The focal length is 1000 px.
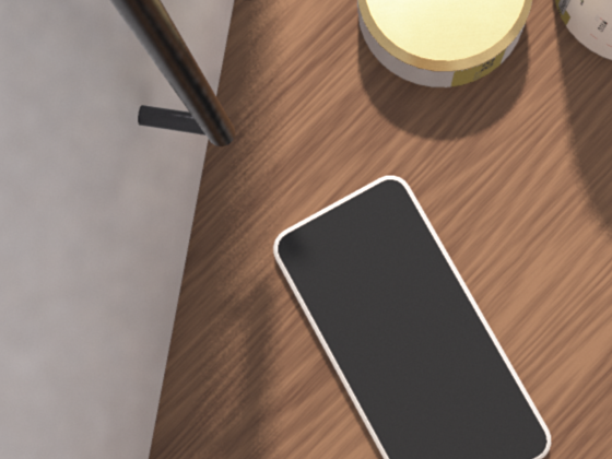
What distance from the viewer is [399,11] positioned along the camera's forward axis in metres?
0.48

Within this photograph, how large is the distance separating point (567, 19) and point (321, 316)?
19.1 centimetres

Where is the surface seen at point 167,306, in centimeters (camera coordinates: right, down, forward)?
(-6.6, 3.7, 47.8)

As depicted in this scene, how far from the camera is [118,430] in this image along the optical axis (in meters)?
0.42

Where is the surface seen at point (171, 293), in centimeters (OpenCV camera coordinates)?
(-6.5, 3.1, 48.1)

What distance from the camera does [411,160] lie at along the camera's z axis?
1.653 ft

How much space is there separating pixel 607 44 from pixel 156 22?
292mm

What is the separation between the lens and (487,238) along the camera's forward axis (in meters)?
0.49

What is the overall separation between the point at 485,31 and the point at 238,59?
0.13m

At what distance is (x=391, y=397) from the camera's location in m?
0.48

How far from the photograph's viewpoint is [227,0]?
1.658 ft

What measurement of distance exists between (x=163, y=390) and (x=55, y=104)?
23.5 centimetres

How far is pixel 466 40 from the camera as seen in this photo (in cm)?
47.5

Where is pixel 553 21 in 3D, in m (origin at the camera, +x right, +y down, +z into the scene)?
(0.126, -0.106, 0.509)

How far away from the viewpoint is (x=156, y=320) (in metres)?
0.46

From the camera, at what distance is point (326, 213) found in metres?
0.49
